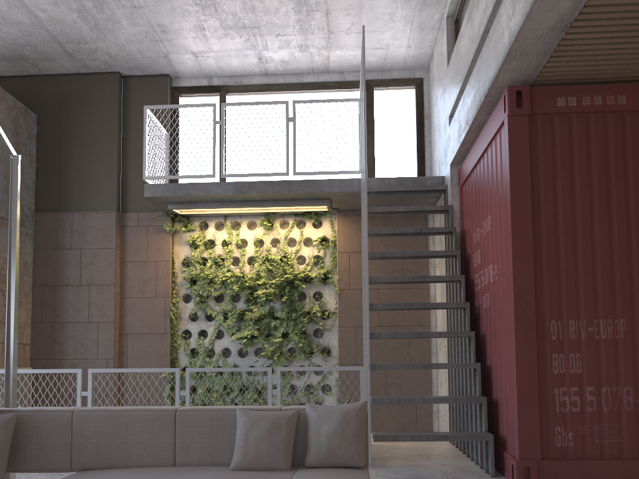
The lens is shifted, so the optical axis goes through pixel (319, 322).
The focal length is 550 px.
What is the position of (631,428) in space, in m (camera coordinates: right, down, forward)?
(2.33, 0.79, 4.09)

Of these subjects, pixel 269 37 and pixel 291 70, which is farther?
pixel 291 70

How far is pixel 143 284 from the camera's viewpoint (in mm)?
7534

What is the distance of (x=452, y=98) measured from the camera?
235 inches

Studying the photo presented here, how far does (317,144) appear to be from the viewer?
7699 mm

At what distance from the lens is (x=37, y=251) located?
752 centimetres

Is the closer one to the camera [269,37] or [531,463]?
[531,463]

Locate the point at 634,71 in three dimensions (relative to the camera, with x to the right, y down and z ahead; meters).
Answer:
(2.41, -1.92, 4.19)

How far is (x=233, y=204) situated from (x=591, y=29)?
441 centimetres

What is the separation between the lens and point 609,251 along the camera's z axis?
4186 millimetres

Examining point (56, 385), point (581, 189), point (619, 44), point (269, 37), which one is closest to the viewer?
point (619, 44)

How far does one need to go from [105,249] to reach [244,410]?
521 cm

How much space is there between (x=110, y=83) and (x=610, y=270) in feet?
22.5

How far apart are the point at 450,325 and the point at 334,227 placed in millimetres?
2307

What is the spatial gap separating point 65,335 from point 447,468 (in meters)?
5.37

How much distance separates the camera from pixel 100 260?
7465 millimetres

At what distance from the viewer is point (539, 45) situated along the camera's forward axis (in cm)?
382

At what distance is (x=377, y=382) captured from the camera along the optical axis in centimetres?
722

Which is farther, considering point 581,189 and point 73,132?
point 73,132

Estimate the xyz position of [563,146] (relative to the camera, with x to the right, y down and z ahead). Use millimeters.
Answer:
(1895, -1367, 4256)

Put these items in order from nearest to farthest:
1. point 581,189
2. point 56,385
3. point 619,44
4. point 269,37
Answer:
1. point 619,44
2. point 581,189
3. point 269,37
4. point 56,385

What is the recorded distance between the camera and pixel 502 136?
4478mm

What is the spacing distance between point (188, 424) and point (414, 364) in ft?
7.82
